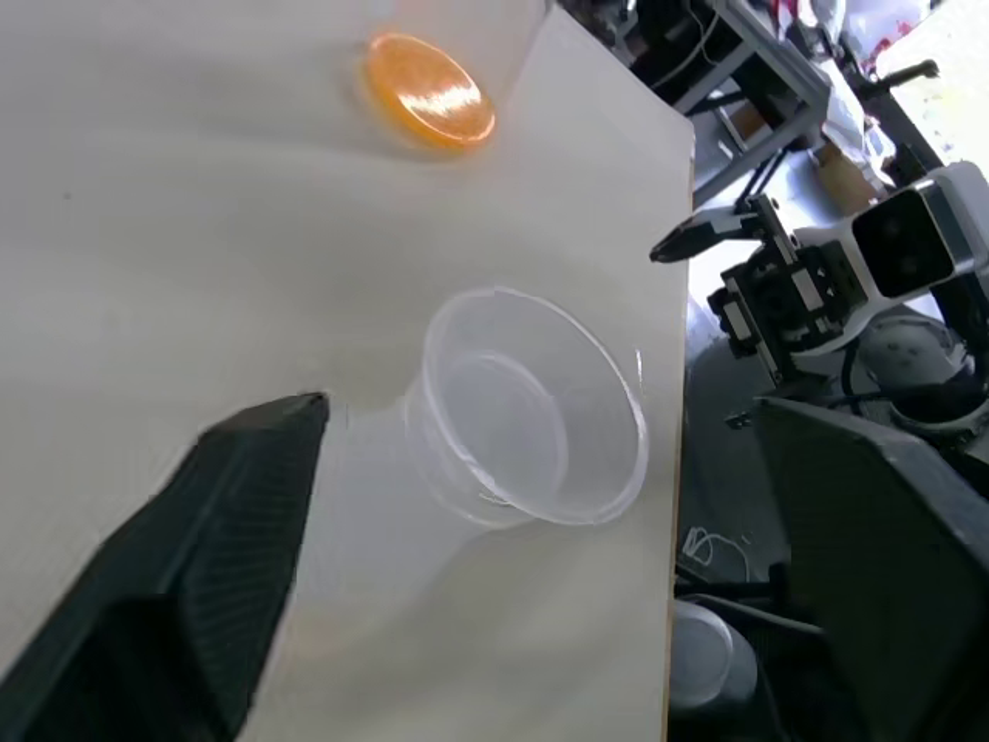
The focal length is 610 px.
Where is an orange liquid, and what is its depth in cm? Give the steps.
Location: (424, 91)
Endpoints: (370, 43), (479, 141)
Size in the image = √((479 - 370)² + (141 - 43)²) = 147 px
Real size ≈ 9.7 cm
Distance from the camera = focal length × real size / size in the image = 610 × 9.7 / 147 = 40.3 cm
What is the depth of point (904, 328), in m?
0.368
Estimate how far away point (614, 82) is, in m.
0.645
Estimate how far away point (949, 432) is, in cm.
37.2
